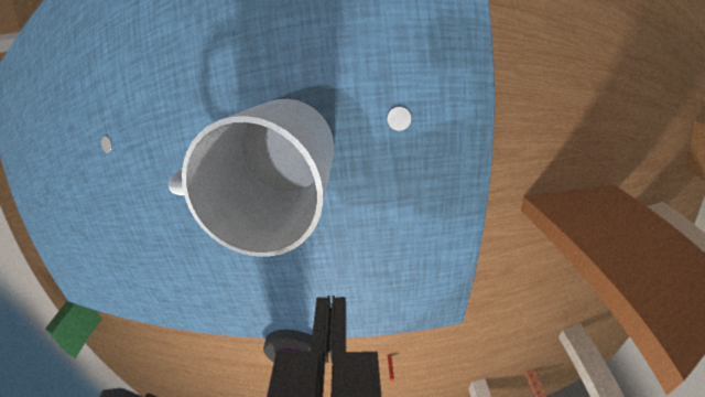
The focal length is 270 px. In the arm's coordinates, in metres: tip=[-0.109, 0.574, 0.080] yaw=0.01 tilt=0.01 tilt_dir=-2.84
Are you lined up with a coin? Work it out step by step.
Coin: pixel (399, 118)
Spot straight below the gripper: (341, 181)
Offset right in the picture ~ 0.050 m
Offset up in the picture ~ 0.057 m
Picture right, in the arm's axes = (cos(yaw), sin(yaw)) = (cos(0.01), sin(0.01)) = (1.000, 0.010)
Picture up, in the arm's axes = (-sin(yaw), cos(yaw)) = (-0.010, 1.000)
Move = offset right * picture right + offset up * picture up = 0.050 * (1.000, 0.010) + 0.057 * (-0.010, 1.000) = (0.049, 0.058) m
Target = tip + move = (-0.109, 0.574) + (0.049, 0.058) = (-0.060, 0.632) m
Distance to move = sqrt(0.049**2 + 0.058**2) = 0.076 m
Lined up (within 0.02 m)? 0.076 >= 0.02, so no
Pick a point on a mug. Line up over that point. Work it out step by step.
Mug: pixel (259, 176)
Spot straight below the gripper: (341, 181)
Offset right in the picture ~ -0.074 m
Offset up in the picture ~ 0.009 m
Picture right, in the arm's axes = (cos(yaw), sin(yaw)) = (cos(0.01), sin(0.01)) = (1.000, 0.010)
Picture up, in the arm's axes = (-sin(yaw), cos(yaw)) = (-0.010, 1.000)
Move = offset right * picture right + offset up * picture up = -0.074 * (1.000, 0.010) + 0.009 * (-0.010, 1.000) = (-0.074, 0.008) m
Target = tip + move = (-0.109, 0.574) + (-0.074, 0.008) = (-0.183, 0.582) m
Distance to move = sqrt((-0.074)**2 + 0.008**2) = 0.074 m
Lined up already (within 0.02 m)? 0.074 >= 0.02, so no
